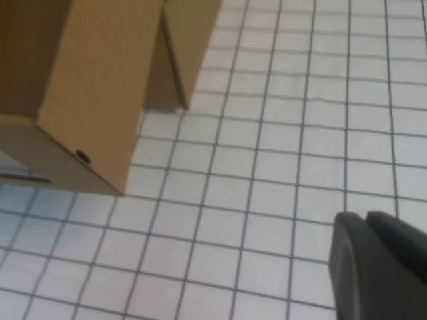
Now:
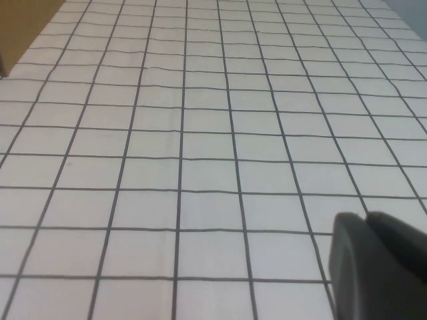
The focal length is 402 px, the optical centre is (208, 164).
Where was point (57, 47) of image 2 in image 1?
[225, 66]
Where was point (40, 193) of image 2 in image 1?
[231, 253]
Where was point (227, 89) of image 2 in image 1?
[392, 132]
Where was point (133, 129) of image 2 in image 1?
[299, 183]
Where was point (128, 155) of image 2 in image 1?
[297, 216]
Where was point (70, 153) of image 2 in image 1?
[250, 210]
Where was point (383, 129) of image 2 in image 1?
out of view
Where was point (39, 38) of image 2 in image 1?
[208, 53]
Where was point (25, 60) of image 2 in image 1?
[200, 86]
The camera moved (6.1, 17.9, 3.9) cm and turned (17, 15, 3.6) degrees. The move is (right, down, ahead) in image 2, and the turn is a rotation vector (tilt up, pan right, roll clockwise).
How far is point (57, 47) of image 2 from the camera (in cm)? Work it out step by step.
In image 1: (225, 66)
Lens distortion: small
With the camera's turn undone = (225, 66) rotated by (-17, -15, -3.6) degrees = (116, 189)
Shift in y = 189 − 47 = 142 px
Pixels from centre = 189 − 164 = 25 px
Depth = (focal length × move down − pixels from centre × move ahead) ÷ shift = (402 × 17.9 − 25 × 3.9) ÷ 142 = (7195.8 − 97.5) ÷ 142 = 7098.3 ÷ 142 = 50.0 cm
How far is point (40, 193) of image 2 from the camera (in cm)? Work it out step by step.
In image 1: (231, 253)
Lens distortion: small
With the camera's turn undone = (231, 253) rotated by (-17, -15, -3.6) degrees = (131, 397)
Shift in y = 397 − 193 = 204 px
Pixels from centre = 397 − 164 = 233 px
Depth = (focal length × move down − pixels from centre × move ahead) ÷ shift = (402 × 17.9 − 233 × 3.9) ÷ 204 = (7195.8 − 908.7) ÷ 204 = 6287.1 ÷ 204 = 30.8 cm
